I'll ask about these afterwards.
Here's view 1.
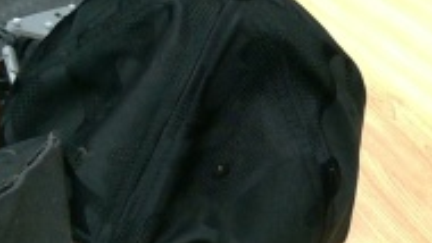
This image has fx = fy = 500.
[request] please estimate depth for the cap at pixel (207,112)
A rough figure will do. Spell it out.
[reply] Twenty centimetres.
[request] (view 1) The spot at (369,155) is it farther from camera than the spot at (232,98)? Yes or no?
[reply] Yes.
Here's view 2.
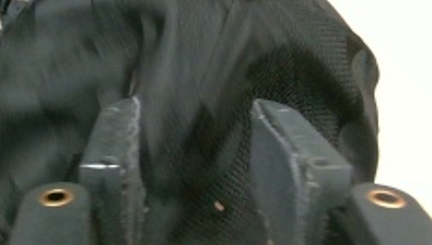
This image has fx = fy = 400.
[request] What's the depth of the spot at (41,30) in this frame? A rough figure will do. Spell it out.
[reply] Fourteen centimetres.
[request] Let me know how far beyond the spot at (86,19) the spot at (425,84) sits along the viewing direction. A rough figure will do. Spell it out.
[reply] Twenty-eight centimetres.
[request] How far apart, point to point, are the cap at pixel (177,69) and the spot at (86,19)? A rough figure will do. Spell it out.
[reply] Four centimetres.
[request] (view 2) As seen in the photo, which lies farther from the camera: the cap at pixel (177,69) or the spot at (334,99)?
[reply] The spot at (334,99).
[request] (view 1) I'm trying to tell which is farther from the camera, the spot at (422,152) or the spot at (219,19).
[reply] The spot at (422,152).
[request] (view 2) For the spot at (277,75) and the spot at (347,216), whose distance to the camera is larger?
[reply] The spot at (277,75).
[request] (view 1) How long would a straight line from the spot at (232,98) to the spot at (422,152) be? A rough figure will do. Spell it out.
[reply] Thirty centimetres.
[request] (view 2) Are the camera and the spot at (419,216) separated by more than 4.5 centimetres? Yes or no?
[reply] Yes.
